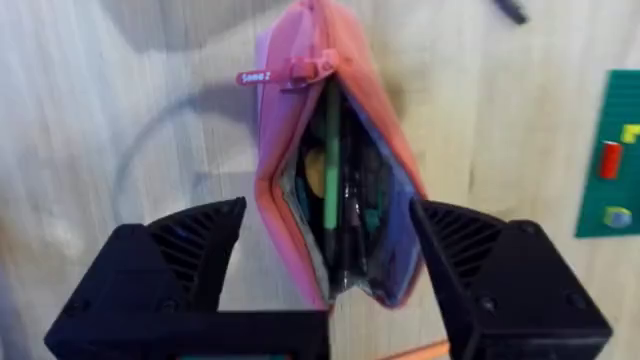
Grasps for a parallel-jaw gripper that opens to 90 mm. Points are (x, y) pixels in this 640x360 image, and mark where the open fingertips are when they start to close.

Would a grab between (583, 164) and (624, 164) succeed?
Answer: Yes

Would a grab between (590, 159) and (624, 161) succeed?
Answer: Yes

